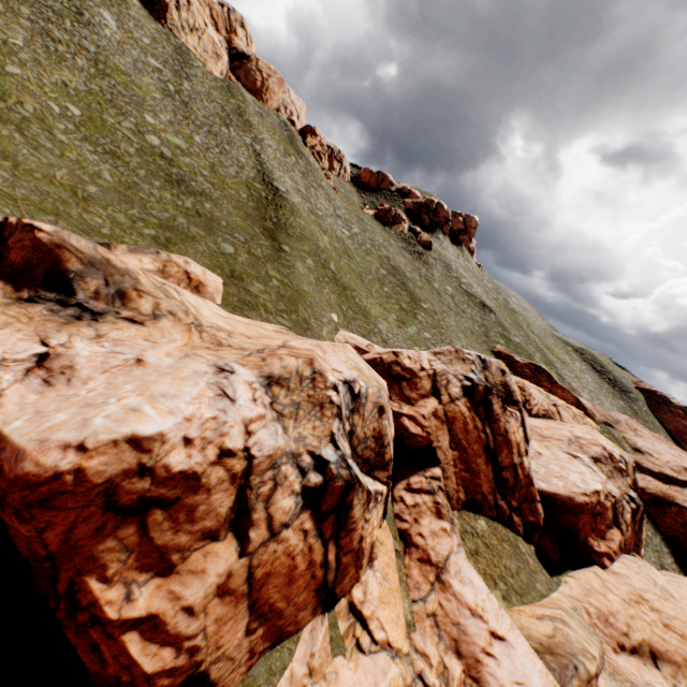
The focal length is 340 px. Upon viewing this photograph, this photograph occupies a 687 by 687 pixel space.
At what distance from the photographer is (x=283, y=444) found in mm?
11727

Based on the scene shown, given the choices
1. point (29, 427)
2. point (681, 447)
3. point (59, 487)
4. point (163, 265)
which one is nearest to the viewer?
point (59, 487)

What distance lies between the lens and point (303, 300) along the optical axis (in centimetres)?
2878

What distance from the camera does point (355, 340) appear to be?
96.4ft

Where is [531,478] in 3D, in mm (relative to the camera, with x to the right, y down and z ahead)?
(13557, 9694, 24719)

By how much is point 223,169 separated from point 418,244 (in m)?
36.9

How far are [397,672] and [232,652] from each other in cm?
687

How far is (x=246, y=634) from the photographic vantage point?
10.4 m

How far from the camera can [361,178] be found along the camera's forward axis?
73.5m

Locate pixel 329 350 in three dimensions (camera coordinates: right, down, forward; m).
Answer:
(-0.72, 0.35, 17.17)

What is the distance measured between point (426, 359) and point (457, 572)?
13.1 metres

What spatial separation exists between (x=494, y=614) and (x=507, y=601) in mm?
3494

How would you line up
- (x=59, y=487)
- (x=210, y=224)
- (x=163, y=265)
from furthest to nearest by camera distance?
(x=210, y=224) > (x=163, y=265) > (x=59, y=487)

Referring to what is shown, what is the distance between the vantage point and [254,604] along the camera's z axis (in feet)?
34.2

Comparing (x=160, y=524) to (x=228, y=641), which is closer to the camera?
(x=160, y=524)

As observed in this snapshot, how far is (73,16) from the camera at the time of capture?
31281mm

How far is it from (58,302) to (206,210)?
702 inches

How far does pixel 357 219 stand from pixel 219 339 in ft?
148

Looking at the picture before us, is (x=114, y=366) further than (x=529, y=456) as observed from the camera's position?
No

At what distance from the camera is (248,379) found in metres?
12.8

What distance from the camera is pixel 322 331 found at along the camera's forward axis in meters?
27.7

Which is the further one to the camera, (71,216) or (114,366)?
(71,216)

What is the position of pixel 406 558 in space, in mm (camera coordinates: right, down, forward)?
(3174, 10877, 17359)
